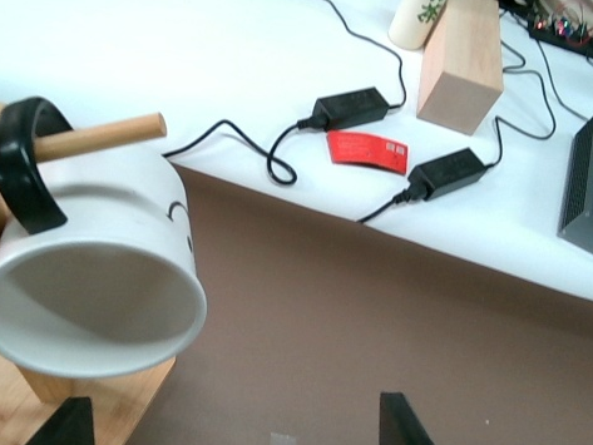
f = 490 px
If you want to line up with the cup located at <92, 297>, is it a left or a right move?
left

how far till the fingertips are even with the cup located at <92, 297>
approx. 0.090 m

